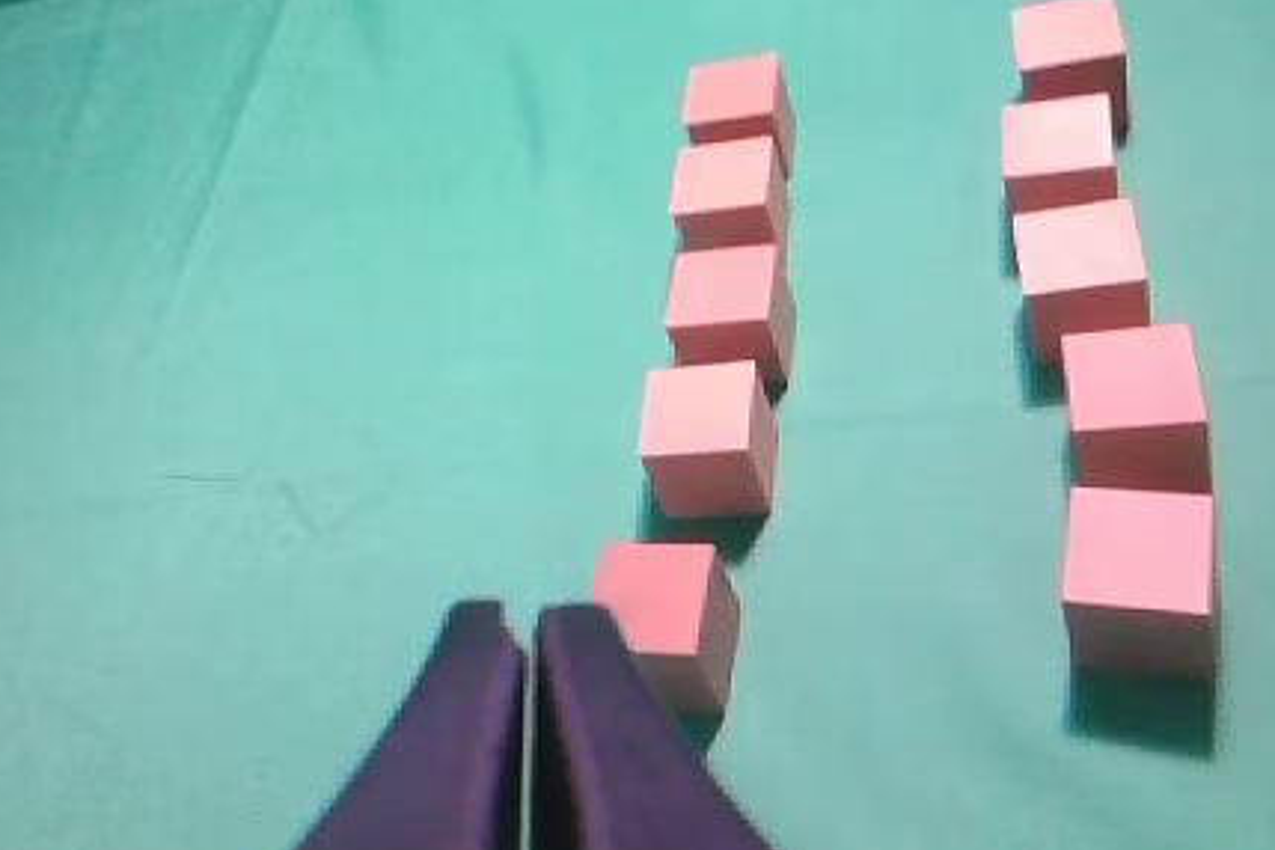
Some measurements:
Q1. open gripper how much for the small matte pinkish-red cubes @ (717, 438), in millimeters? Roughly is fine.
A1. 38

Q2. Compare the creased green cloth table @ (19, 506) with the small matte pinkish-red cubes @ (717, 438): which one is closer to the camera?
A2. small matte pinkish-red cubes

